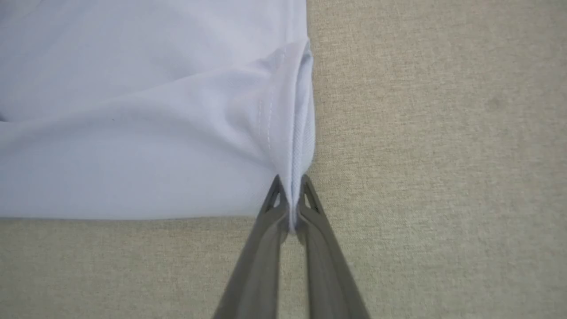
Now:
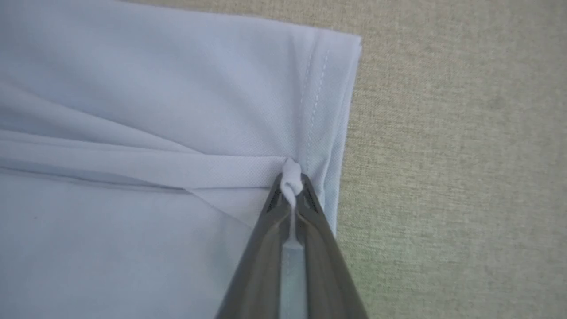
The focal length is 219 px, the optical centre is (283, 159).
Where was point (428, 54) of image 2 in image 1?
[390, 95]
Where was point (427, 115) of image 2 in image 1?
[399, 137]
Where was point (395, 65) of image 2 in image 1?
[368, 109]
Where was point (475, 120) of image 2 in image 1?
[438, 131]
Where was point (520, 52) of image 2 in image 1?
[462, 74]
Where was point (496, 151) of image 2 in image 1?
[460, 150]
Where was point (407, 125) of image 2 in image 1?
[387, 147]
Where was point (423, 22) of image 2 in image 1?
[381, 74]
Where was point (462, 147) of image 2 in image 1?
[432, 153]
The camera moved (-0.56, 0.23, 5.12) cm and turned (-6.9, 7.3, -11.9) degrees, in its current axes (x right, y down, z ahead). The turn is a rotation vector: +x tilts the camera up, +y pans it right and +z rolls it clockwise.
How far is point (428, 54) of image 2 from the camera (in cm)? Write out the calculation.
Match in image 1: (390, 95)
Lens distortion: small
With the camera's turn undone = (390, 95) rotated by (6.9, -7.3, 11.9) degrees = (374, 91)
Parallax in x = 374 - 428 = -54 px
Pixels from centre = 374 - 283 = 91 px
Depth = (focal length * move right - pixels from centre * move ahead) / parallax = (219 * (-0.56) - 91 * 5.12) / (-54) = (-122.64 - 465.92) / (-54) = -588.56 / (-54) = 10.9 cm
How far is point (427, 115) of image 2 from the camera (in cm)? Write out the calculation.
Match in image 1: (399, 137)
Lens distortion: small
With the camera's turn undone = (399, 137) rotated by (6.9, -7.3, 11.9) degrees = (371, 133)
Parallax in x = 371 - 427 = -56 px
Pixels from centre = 371 - 283 = 88 px
Depth = (focal length * move right - pixels from centre * move ahead) / parallax = (219 * (-0.56) - 88 * 5.12) / (-56) = (-122.64 - 450.56) / (-56) = -573.2 / (-56) = 10.2 cm
